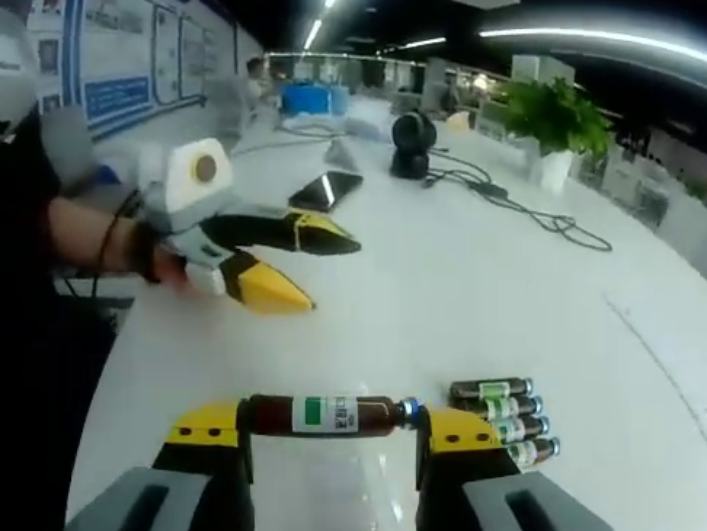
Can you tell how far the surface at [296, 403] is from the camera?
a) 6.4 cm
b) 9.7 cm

b) 9.7 cm

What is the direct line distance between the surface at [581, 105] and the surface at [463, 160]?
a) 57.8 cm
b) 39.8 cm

b) 39.8 cm

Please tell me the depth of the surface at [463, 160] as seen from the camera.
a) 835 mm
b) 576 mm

a) 835 mm

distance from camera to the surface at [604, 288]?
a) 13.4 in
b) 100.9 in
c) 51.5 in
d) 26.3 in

a) 13.4 in

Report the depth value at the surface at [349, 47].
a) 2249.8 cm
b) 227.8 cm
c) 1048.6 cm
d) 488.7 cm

d) 488.7 cm

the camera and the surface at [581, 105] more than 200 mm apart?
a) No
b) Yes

b) Yes

